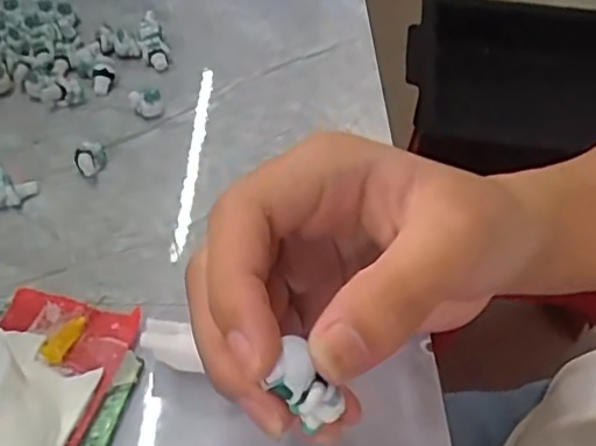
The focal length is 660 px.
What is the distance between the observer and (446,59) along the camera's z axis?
775 mm

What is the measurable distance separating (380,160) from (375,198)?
0.011 m

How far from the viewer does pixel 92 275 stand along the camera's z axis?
0.811ft

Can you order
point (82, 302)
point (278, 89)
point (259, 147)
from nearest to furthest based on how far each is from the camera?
point (82, 302) < point (259, 147) < point (278, 89)

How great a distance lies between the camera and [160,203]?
0.901 ft

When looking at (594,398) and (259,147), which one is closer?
(259,147)

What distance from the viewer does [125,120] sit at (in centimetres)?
31.4

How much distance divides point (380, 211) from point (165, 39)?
21.3 cm

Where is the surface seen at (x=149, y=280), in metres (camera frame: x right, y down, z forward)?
(-0.056, 0.021, 0.247)

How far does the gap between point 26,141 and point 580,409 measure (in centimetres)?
29.7

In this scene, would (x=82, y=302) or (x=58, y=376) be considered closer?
(x=58, y=376)

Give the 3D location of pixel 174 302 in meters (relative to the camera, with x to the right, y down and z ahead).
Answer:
(-0.045, 0.029, 0.241)

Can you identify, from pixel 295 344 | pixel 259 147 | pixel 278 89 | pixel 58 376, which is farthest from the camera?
pixel 278 89

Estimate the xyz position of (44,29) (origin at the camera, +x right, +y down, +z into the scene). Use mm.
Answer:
(-135, -103, 346)

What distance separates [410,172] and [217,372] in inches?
3.11

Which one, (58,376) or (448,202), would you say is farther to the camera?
(58,376)

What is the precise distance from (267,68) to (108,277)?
15.7cm

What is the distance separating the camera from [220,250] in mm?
165

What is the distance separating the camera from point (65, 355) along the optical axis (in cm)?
21.7

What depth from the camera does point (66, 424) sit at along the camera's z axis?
0.201 meters

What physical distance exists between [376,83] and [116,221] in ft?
0.511

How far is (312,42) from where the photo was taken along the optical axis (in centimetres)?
36.3

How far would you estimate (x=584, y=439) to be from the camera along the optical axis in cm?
32.4
